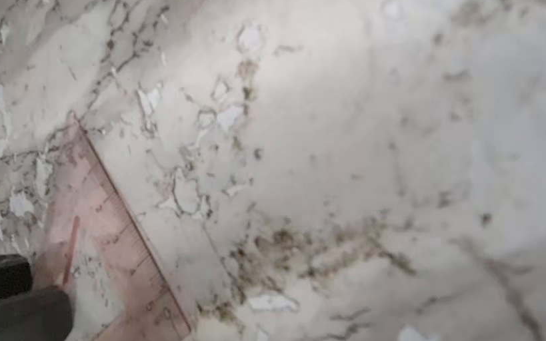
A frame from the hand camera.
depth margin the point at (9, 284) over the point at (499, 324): 3 centimetres.
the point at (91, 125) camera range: 12 centimetres.
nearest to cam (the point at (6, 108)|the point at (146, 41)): The point at (146, 41).
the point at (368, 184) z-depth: 9 centimetres.
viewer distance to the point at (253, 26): 10 centimetres.
